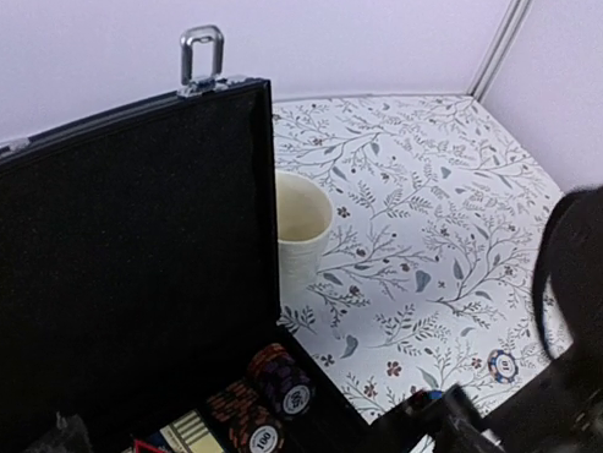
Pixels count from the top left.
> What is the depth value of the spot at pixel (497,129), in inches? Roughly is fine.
31 inches
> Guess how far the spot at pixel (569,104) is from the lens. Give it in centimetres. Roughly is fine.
69 centimetres
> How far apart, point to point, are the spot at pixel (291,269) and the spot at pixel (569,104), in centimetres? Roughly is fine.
69 centimetres
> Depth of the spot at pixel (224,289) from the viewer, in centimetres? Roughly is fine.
30 centimetres
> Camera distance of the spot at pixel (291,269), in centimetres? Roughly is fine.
37 centimetres
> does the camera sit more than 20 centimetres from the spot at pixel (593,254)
no
